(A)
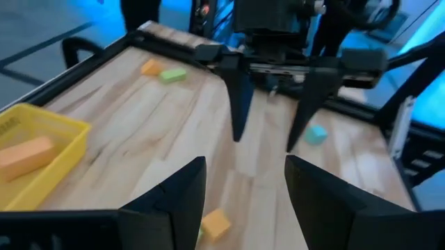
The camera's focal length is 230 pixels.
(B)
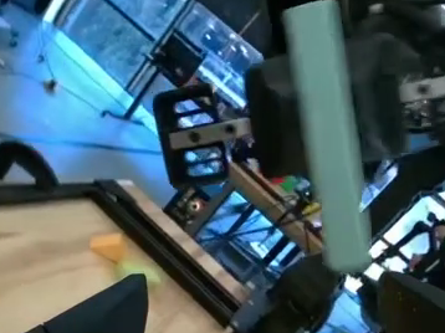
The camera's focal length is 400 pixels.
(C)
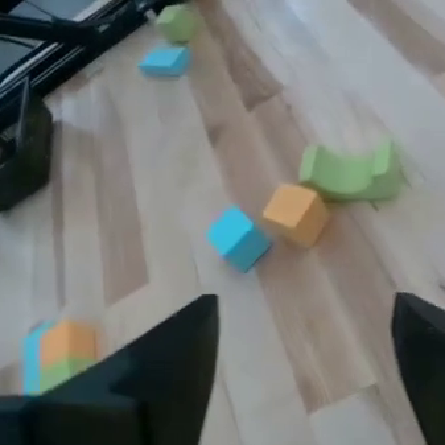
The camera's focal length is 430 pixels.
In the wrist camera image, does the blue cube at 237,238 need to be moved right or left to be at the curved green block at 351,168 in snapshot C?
right
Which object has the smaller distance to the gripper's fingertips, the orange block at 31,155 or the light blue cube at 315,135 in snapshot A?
the orange block
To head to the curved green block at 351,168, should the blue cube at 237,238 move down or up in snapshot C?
up
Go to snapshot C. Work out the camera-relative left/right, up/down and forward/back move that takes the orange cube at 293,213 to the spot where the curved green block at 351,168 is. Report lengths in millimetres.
right 41 mm, up 32 mm, forward 17 mm
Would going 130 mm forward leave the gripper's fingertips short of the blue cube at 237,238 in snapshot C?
yes
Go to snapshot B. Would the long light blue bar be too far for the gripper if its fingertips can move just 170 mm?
no
